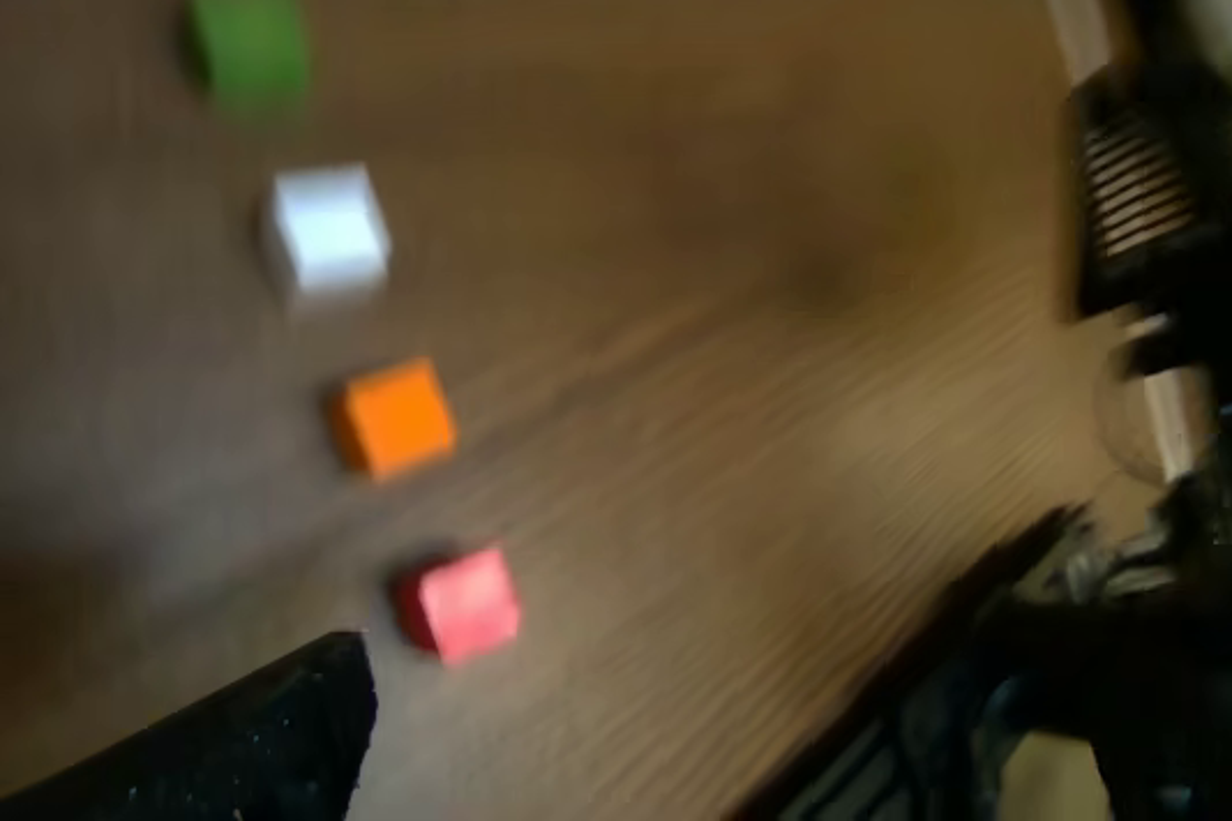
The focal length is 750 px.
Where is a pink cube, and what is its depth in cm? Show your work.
Location: (464, 600)
Edge pixels: (396, 624), (512, 586)
Size in pixels = √((512 - 396)² + (624 - 586)²) = 122 px
Actual size ≈ 4.1 cm
Depth = focal length × actual size / size in pixels = 750 × 4.1 / 122 = 25.2 cm
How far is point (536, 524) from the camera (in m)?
0.273
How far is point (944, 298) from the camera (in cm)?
47.5
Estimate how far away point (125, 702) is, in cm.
19.3
